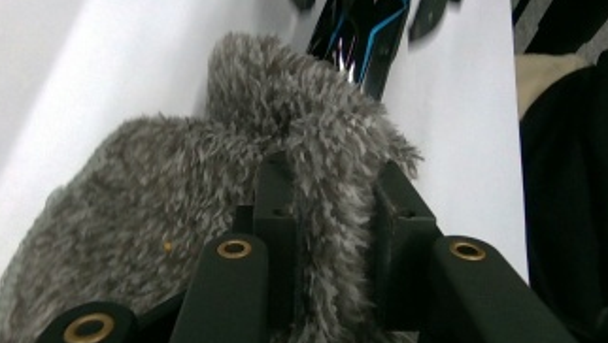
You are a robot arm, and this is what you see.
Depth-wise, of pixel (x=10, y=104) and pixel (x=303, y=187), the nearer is pixel (x=303, y=187).
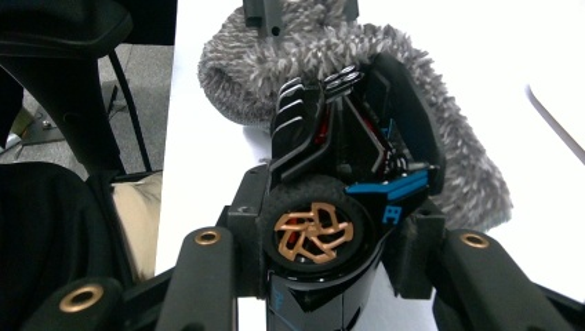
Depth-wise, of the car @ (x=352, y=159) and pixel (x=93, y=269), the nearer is the car @ (x=352, y=159).
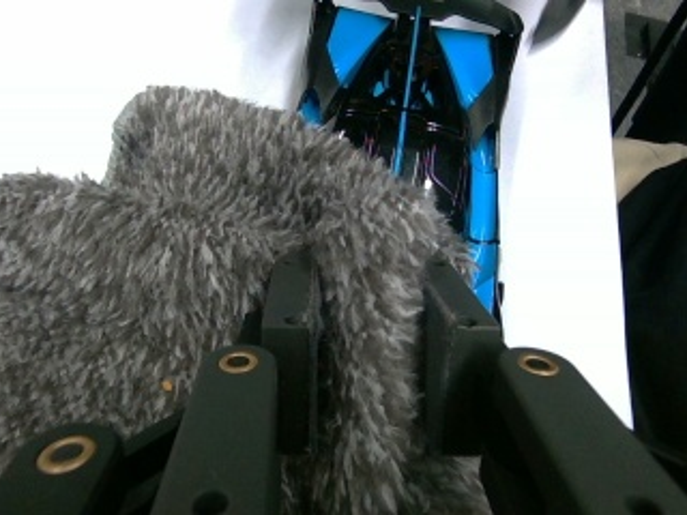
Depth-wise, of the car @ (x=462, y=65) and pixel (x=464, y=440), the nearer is pixel (x=464, y=440).
